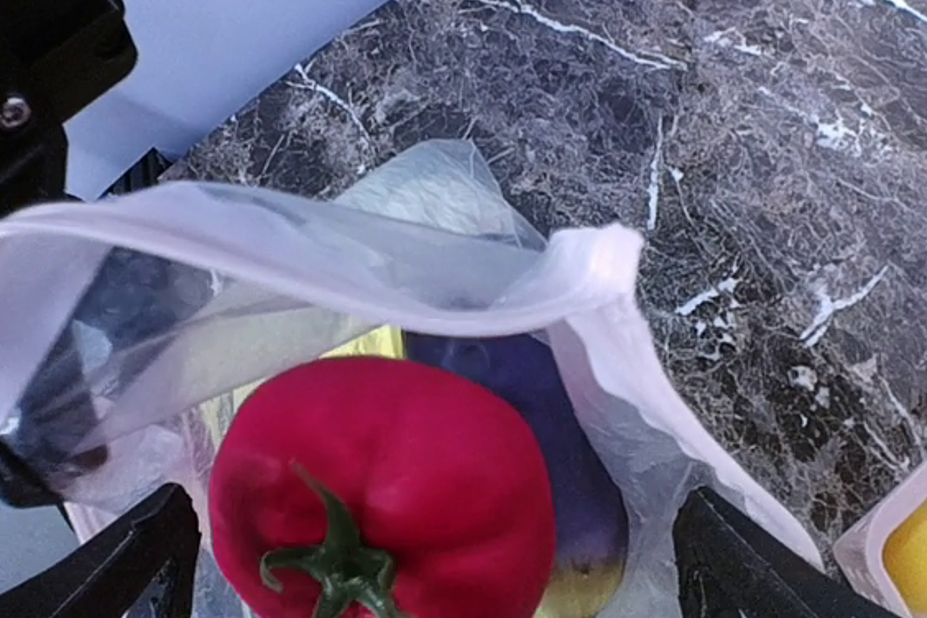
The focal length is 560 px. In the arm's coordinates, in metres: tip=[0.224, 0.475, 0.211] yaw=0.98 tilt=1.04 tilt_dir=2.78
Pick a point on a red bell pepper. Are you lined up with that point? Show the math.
Red bell pepper: pixel (385, 487)
Going straight down, the gripper lands at: (443, 527)
Error right in the picture ≈ -0.009 m
Error up in the picture ≈ 0.007 m
Picture right, in the arm's axes = (cos(yaw), sin(yaw)) = (cos(0.98), sin(0.98)) = (0.557, 0.830)
Picture up, in the arm's axes = (-sin(yaw), cos(yaw)) = (-0.830, 0.557)
Move = error right * picture right + error up * picture up = -0.009 * (0.557, 0.830) + 0.007 * (-0.830, 0.557) = (-0.011, -0.004) m
New position = tip + move = (0.224, 0.475) + (-0.011, -0.004) = (0.213, 0.471) m
Distance to move = sqrt((-0.011)^2 + (-0.004)^2) = 0.012 m
Lined up (within 0.02 m)? 0.012 < 0.02, so yes
